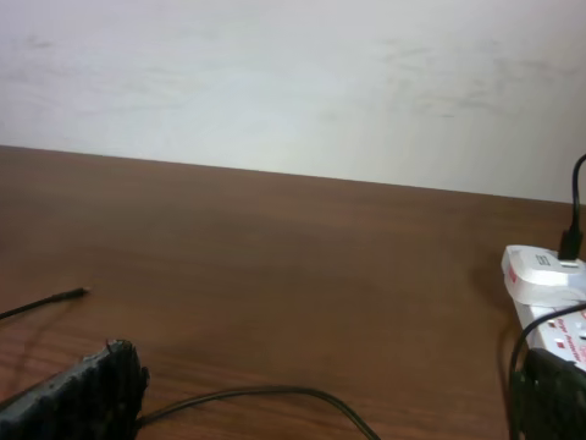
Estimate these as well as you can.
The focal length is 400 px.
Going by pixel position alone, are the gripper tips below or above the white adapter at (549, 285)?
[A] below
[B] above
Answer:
A
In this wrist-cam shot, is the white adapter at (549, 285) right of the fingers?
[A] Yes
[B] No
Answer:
A
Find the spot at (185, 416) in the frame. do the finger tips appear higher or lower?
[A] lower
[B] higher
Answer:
B
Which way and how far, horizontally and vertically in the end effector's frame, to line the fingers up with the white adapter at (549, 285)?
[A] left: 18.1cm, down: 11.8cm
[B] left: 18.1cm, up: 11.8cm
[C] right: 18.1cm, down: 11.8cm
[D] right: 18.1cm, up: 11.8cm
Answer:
C
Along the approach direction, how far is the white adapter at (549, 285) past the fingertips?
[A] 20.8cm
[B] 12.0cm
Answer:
A
